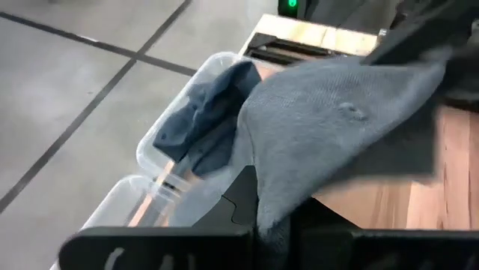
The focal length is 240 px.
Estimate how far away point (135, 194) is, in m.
0.341
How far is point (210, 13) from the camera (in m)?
2.195
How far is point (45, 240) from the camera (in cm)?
130.0
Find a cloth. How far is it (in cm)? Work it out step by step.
Pixel: (195, 135)
Endpoints: (181, 163), (252, 64)
Size in the image = sqrt((252 - 181)^2 + (163 - 64)^2) = 122 px
Real size ≈ 17.7 cm
Distance = focal length * real size / size in the image = 240 * 17.7 / 122 = 34.8 cm
